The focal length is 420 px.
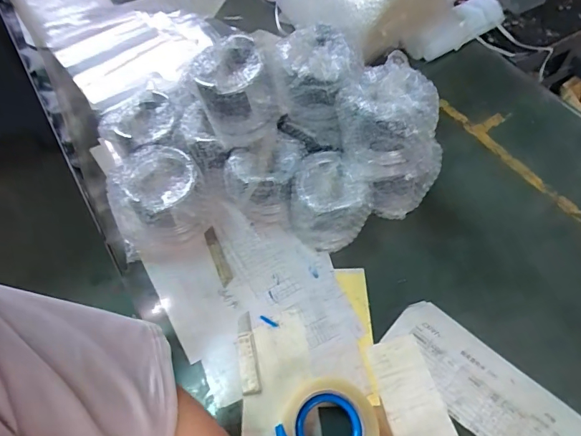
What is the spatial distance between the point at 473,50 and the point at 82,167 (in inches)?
31.34

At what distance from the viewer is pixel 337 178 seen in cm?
59.5

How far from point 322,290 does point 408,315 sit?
124mm

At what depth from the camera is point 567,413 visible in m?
0.504

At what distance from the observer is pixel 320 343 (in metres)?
0.559

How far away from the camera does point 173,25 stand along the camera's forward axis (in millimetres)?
945

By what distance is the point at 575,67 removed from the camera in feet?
3.241

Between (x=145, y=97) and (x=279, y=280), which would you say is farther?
(x=145, y=97)

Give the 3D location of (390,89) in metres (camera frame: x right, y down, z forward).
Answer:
(0.121, -0.157, 0.507)

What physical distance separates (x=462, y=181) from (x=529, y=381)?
1.036 feet

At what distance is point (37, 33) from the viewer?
95.4 cm

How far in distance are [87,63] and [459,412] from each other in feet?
3.023

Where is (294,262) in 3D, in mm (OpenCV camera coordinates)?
(5, 67, 627)

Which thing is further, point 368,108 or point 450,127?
point 450,127

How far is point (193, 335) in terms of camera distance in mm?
565

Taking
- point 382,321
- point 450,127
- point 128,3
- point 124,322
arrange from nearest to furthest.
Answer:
1. point 124,322
2. point 382,321
3. point 450,127
4. point 128,3

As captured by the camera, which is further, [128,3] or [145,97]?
[128,3]

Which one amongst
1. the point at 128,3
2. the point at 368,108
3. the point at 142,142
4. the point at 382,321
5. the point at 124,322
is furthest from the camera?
the point at 128,3

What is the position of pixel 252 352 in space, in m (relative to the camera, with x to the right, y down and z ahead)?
(-0.051, 0.179, 0.553)

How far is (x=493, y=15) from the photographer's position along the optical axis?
2.850 feet

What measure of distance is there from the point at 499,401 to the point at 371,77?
43.9 centimetres

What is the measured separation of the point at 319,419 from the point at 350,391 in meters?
0.068

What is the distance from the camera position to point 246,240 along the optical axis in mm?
652
